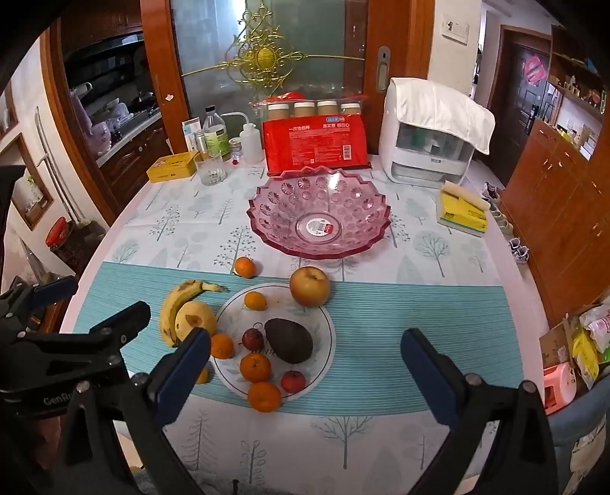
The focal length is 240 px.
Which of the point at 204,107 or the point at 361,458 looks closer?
the point at 361,458

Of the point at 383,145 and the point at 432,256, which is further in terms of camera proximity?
the point at 383,145

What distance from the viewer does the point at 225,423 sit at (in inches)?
10.53

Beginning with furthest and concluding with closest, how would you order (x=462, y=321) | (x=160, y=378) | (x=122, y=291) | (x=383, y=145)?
(x=383, y=145), (x=122, y=291), (x=462, y=321), (x=160, y=378)

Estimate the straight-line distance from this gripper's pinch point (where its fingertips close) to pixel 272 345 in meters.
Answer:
0.21

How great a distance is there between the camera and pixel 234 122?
0.63 meters

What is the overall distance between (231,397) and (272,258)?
0.868 feet

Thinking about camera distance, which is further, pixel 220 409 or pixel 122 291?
pixel 122 291

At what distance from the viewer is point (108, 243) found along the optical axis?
1.615ft

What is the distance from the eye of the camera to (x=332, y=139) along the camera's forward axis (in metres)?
0.56

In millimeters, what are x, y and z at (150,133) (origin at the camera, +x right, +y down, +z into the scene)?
(-1218, -1013, 1316)

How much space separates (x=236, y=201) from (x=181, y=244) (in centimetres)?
17.7

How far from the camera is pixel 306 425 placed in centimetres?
27.0

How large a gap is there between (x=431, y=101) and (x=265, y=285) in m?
0.56

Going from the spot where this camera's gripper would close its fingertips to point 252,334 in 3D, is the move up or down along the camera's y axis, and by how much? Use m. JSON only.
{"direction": "down", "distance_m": 0.070}

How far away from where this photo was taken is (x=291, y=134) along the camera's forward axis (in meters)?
0.54

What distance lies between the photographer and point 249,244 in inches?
18.58

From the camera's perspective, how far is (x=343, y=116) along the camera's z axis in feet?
1.74

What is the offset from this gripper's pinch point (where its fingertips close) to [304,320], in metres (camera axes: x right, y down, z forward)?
(-0.004, 0.059, 0.242)

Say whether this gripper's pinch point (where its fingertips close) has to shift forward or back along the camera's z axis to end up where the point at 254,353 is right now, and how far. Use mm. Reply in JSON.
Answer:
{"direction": "forward", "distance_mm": 182}

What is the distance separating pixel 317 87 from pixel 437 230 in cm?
56.4

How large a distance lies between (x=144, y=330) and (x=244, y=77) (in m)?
0.76

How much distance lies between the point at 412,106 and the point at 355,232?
333mm

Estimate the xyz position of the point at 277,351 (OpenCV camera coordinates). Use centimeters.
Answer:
(-4.0, 12.4, 30.5)

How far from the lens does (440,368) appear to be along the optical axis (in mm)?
76

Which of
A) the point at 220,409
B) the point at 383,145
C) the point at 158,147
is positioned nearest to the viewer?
the point at 220,409

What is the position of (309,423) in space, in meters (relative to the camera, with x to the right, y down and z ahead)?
(0.004, 0.229, 0.272)
